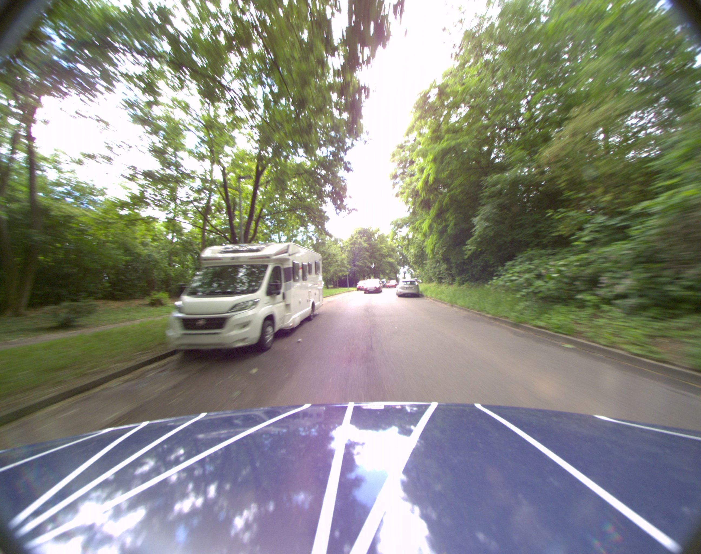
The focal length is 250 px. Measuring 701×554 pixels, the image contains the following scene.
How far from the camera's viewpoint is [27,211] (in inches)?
439

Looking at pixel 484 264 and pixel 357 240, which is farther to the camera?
pixel 357 240

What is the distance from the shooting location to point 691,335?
4150mm

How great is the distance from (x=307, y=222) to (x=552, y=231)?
13478 millimetres

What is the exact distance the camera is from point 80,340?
24.6 ft

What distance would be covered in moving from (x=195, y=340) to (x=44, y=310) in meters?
14.0

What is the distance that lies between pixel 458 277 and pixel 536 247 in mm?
7717

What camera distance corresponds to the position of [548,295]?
6.71m

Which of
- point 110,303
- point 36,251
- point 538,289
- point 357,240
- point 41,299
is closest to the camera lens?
point 538,289

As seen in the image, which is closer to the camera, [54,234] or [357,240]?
[54,234]

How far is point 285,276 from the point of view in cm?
681

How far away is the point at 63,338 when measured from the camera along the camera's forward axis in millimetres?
8882

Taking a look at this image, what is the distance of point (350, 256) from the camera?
43.3 m

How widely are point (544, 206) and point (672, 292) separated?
21.3ft

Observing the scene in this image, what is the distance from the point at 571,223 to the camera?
734cm

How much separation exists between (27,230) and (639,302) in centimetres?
2463

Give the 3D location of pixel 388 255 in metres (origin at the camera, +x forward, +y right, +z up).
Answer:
(57.71, 8.67, 5.62)

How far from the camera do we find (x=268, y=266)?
6.11 meters

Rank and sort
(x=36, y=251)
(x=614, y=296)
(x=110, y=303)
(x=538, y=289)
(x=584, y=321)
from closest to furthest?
(x=614, y=296) < (x=584, y=321) < (x=538, y=289) < (x=36, y=251) < (x=110, y=303)

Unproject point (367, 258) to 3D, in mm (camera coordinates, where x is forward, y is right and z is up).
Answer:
(45960, 2825, 3917)

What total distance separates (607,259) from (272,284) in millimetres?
8672

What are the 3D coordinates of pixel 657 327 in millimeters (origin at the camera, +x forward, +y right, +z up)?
(4637, 5755, -895)

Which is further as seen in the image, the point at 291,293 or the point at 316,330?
the point at 316,330
